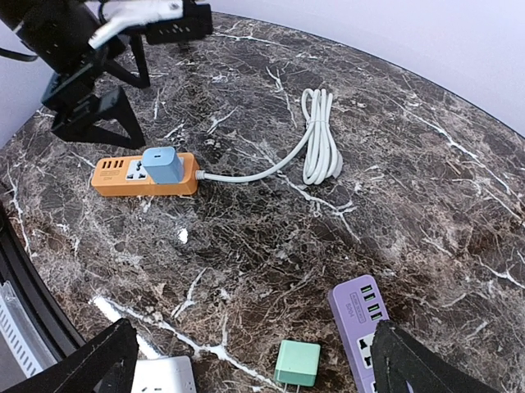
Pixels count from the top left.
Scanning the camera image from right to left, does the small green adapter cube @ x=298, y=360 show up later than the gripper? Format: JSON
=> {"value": "no"}
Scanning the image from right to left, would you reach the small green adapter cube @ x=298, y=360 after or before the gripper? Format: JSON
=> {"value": "before"}
